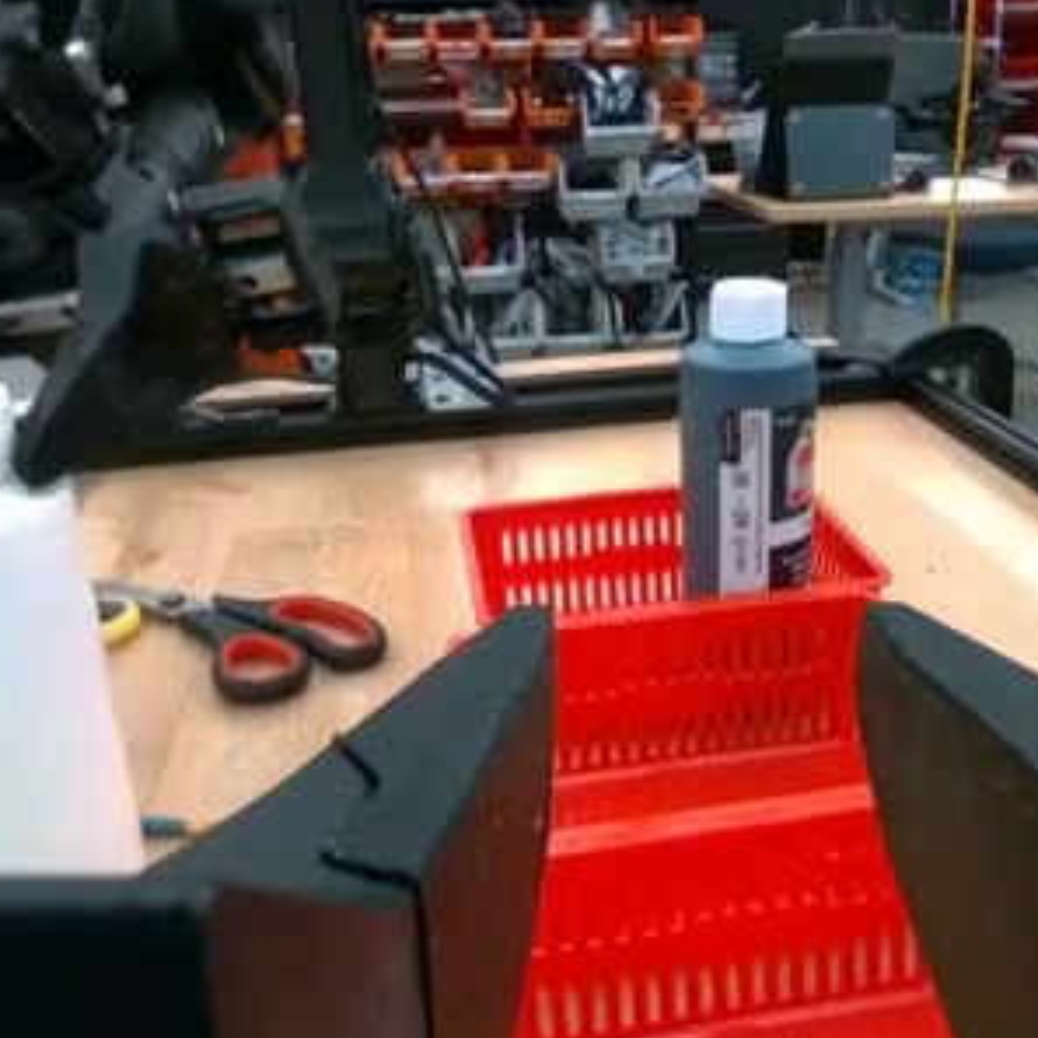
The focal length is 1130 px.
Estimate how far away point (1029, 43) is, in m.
4.221
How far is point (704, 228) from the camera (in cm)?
227.7
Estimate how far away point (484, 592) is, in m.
0.425
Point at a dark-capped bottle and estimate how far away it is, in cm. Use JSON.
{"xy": [753, 442], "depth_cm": 38.1}
